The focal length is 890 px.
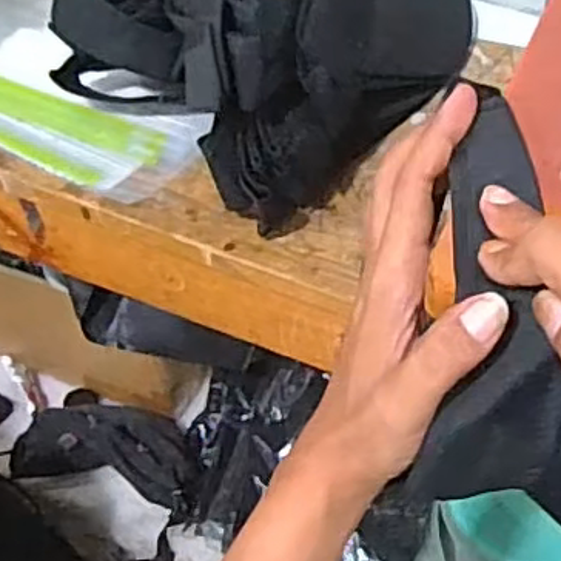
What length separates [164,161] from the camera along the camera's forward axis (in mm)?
635

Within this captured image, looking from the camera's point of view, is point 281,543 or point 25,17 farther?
point 25,17

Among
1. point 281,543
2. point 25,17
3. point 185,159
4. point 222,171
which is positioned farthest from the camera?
point 25,17

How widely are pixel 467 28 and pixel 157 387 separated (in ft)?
2.46

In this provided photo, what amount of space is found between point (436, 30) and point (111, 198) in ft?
0.86

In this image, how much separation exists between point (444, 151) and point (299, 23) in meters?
0.18

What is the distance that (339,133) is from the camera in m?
0.57

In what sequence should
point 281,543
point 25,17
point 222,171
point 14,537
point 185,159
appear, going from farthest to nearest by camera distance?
1. point 14,537
2. point 25,17
3. point 185,159
4. point 222,171
5. point 281,543

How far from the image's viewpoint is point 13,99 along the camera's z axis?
68.3cm

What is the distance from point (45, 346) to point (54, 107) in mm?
747

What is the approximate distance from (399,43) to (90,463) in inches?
31.20

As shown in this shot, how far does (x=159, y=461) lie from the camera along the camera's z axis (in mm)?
1176

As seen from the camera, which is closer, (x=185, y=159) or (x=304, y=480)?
(x=304, y=480)

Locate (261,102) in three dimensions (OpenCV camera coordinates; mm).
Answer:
(-10, -101, 532)

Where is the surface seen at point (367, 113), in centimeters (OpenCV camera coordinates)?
(5.7, -10.7, 58.8)

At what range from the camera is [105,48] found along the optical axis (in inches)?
24.51

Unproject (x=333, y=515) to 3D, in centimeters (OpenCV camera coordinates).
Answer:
(2.4, 10.7, 39.8)

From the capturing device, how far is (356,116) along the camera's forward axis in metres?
0.58

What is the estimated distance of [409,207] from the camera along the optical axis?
399 millimetres

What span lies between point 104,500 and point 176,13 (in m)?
0.83

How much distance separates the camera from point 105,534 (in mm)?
1238

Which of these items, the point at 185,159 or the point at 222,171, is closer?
the point at 222,171

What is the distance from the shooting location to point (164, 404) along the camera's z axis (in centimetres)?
128.3
